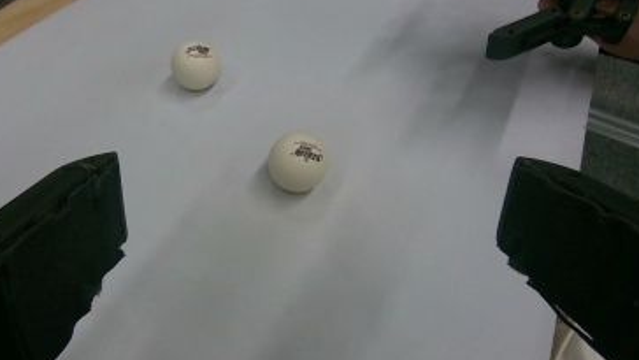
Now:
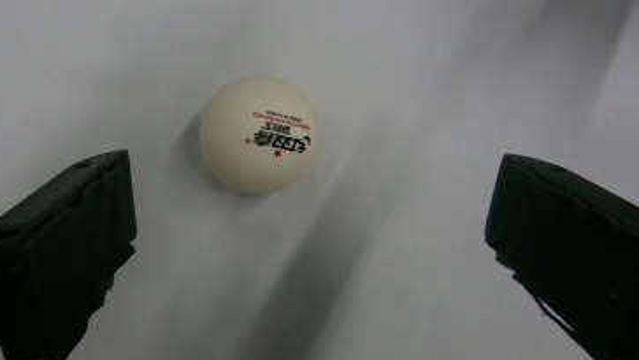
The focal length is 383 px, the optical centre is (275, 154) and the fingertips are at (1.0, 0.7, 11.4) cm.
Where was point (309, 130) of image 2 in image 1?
[322, 152]
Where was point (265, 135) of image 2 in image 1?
[300, 151]
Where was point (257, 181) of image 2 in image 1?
[297, 176]
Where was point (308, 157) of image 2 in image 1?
[323, 165]
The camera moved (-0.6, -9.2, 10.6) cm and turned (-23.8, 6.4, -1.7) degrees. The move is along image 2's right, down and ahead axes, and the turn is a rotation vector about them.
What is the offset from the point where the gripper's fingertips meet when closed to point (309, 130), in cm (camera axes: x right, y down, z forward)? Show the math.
Same point in image 1: (322, 152)
Lens distortion: small
Corrected for the turn = (322, 152) rotated by (23.8, -6.4, 1.7) degrees = (283, -16)
Disparity in y = -16 - 130 = -146 px
Pixels from centre = -16 - 154 = -170 px
Depth = (focal length * move down - pixels from centre * move ahead) / disparity = (383 * (-9.2) - (-170) * 10.6) / (-146) = (-3523.6 - (-1802)) / (-146) = -1721.6 / (-146) = 11.8 cm
Right of the camera = (x - centre x) * depth / focal length = (309 - 275) * 11.8 / 383 = 1.0 cm
Down from the camera = (y - centre y) * depth / focal length = (130 - 154) * 11.8 / 383 = -0.7 cm
Offset = (right, down, depth) - fingertips = (1.0, -0.7, 11.8) - (1.0, 0.7, 11.4) = (0.0, -1.4, 0.4) cm
Between the fingers? maybe
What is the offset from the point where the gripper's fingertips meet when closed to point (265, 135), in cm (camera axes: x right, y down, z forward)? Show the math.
Same point in image 1: (300, 151)
Lens distortion: small
Corrected for the turn = (300, 151) rotated by (23.8, -6.4, 1.7) degrees = (260, -18)
Disparity in y = -18 - 135 = -153 px
Pixels from centre = -18 - 154 = -172 px
Depth = (focal length * move down - pixels from centre * move ahead) / disparity = (383 * (-9.2) - (-172) * 10.6) / (-153) = (-3523.6 - (-1823.2)) / (-153) = -1700.4 / (-153) = 11.1 cm
Right of the camera = (x - centre x) * depth / focal length = (265 - 275) * 11.1 / 383 = -0.3 cm
Down from the camera = (y - centre y) * depth / focal length = (135 - 154) * 11.1 / 383 = -0.6 cm
Offset = (right, down, depth) - fingertips = (-0.3, -0.6, 11.1) - (1.0, 0.7, 11.4) = (-1.3, -1.3, -0.3) cm
Between the fingers? maybe
